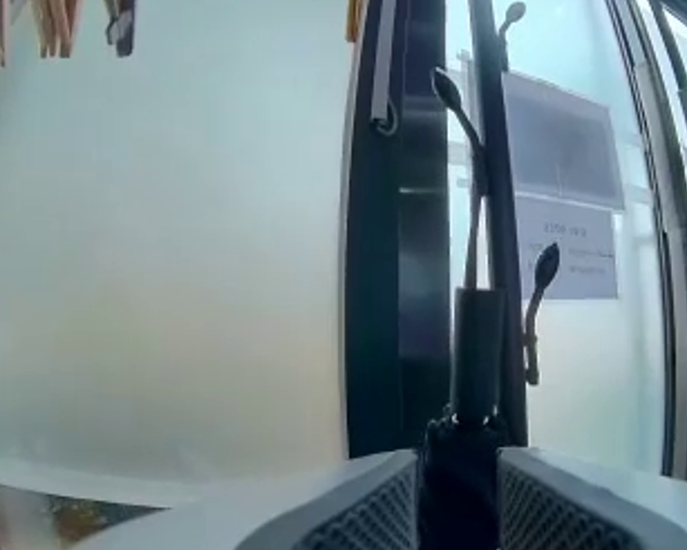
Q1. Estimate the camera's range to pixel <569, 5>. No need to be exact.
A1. 68cm.

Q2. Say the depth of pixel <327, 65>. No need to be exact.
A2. 58cm.

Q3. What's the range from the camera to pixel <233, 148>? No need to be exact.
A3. 55cm.

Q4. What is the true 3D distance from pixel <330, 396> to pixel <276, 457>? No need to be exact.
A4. 12cm.

